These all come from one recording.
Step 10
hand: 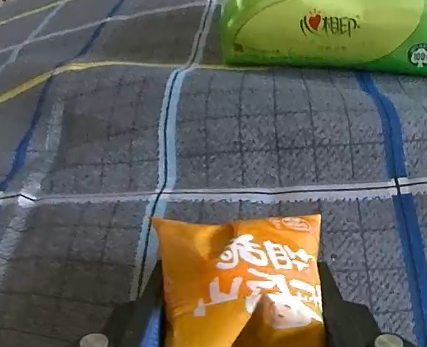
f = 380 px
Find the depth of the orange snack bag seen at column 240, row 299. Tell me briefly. 8.6 cm or so.
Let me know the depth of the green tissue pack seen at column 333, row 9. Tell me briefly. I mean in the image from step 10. Roughly 17.7 cm.
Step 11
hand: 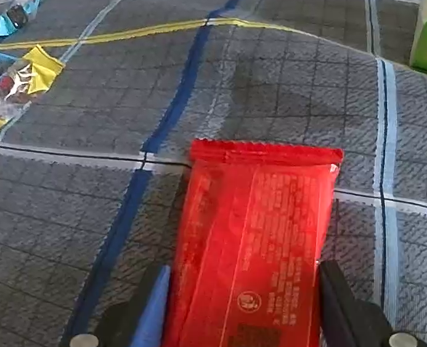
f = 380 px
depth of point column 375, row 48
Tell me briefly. Roughly 21.1 cm.
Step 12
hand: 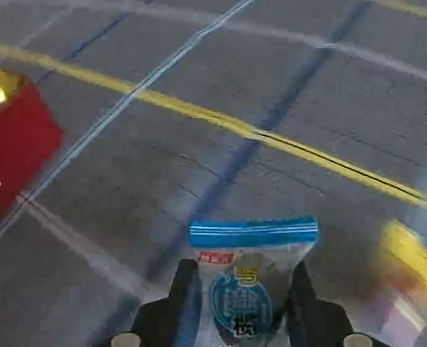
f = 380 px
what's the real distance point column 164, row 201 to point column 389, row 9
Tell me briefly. approx 27.0 cm
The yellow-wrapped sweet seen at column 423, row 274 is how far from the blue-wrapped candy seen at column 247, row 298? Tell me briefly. Best guess: 7.8 cm.
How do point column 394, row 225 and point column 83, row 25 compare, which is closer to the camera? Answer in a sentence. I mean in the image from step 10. Pretty sure it's point column 394, row 225.
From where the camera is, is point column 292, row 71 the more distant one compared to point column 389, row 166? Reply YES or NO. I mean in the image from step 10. YES.
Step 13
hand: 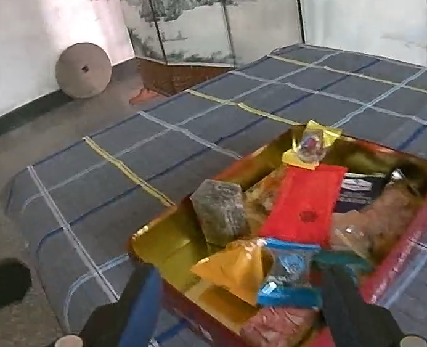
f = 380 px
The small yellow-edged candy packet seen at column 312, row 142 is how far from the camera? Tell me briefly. Maybe 37.2 cm.
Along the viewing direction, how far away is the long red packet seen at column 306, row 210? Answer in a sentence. The depth is 31.7 cm.
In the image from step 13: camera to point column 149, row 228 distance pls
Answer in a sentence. That's 32.1 cm.
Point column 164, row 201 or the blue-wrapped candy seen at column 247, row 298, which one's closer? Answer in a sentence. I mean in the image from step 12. I'd say the blue-wrapped candy seen at column 247, row 298.
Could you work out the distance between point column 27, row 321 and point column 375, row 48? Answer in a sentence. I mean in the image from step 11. I get 23.5 cm.
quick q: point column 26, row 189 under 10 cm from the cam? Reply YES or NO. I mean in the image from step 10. NO.
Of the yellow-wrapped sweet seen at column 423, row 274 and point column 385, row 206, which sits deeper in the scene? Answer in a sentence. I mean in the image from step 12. Point column 385, row 206 lies farther out.
